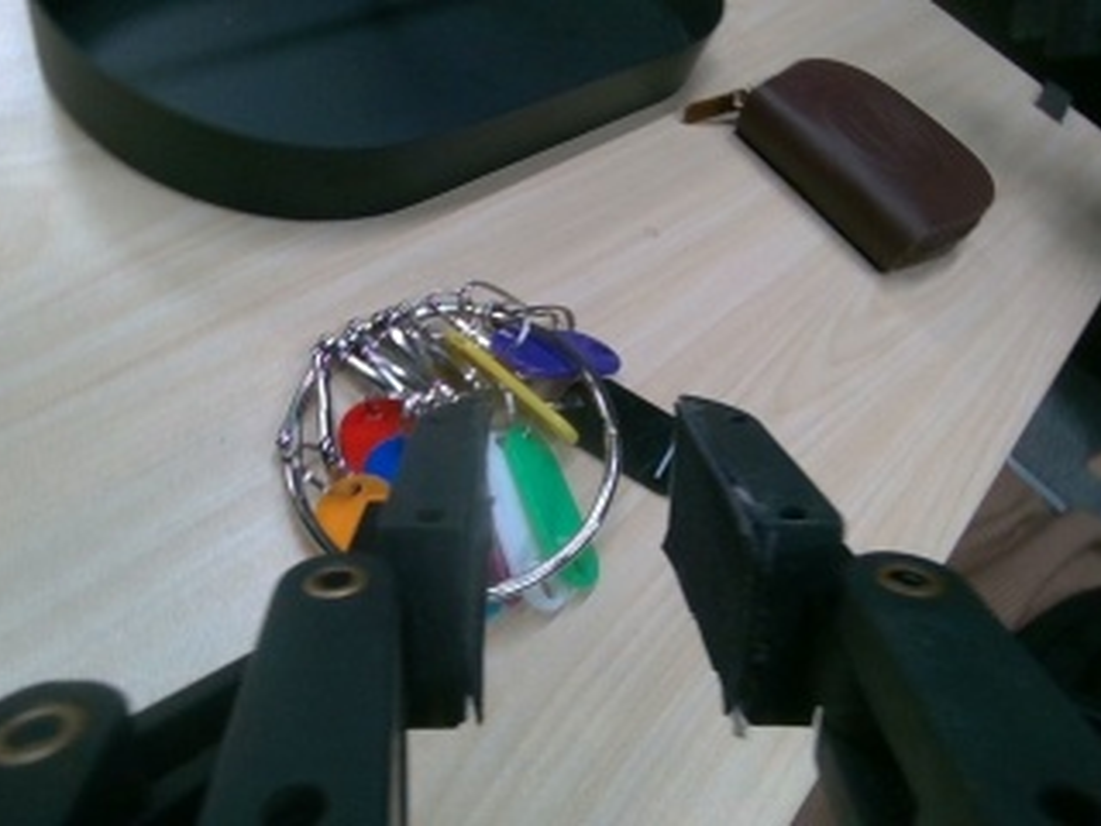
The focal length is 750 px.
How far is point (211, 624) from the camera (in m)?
0.165
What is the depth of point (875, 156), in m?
0.311
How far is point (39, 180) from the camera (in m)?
0.208
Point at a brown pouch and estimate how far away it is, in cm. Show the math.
Position in the image: (865, 156)
Opposite edges: (783, 73), (956, 241)
Size in the image = √((956 − 783)² + (241 − 73)²) = 241 px
Real size ≈ 10.4 cm
Distance = focal length × real size / size in the image = 750 × 10.4 / 241 = 32.4 cm
